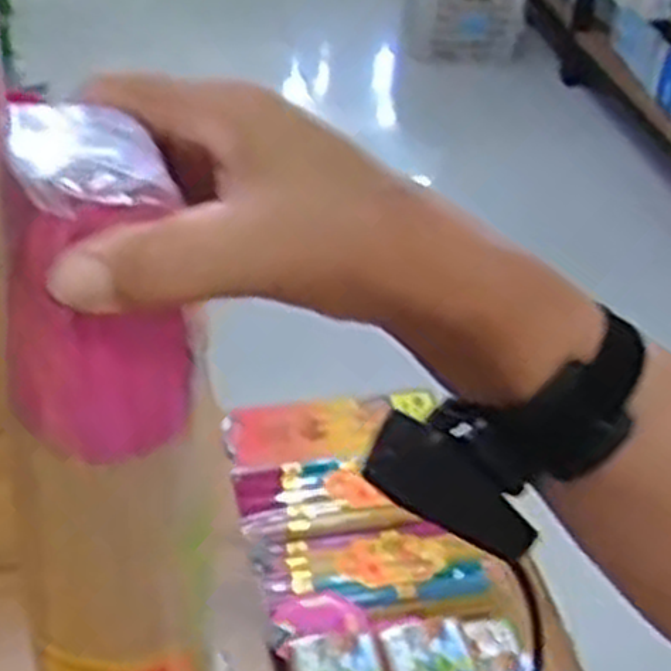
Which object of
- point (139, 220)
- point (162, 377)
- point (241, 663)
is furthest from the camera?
point (241, 663)

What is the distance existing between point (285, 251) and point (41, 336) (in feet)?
0.252

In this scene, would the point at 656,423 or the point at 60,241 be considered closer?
the point at 60,241

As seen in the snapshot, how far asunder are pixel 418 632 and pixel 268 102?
0.666 metres

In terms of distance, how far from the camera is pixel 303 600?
3.404 feet

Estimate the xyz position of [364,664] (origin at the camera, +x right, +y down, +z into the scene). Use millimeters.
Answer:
(23, 265, 889)

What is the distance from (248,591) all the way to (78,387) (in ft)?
1.293

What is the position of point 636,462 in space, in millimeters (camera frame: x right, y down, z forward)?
(104, 44, 379)

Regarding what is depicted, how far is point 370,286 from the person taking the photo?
0.340 meters

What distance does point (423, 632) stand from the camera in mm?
907

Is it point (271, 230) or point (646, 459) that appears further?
point (646, 459)

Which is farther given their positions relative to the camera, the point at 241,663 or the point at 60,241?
the point at 241,663

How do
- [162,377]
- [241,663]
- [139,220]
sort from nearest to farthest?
1. [139,220]
2. [162,377]
3. [241,663]

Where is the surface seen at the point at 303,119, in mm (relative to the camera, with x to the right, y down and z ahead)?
(-10, -66, 331)

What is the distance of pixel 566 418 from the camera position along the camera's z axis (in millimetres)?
374

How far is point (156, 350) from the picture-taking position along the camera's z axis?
1.124ft

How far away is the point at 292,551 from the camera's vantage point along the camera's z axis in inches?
44.97

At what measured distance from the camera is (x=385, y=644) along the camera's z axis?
90.4 centimetres

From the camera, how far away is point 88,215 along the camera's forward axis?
0.997ft

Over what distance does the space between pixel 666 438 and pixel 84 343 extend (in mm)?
198

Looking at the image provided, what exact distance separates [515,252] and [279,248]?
3.20 inches

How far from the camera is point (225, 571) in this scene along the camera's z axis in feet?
2.267
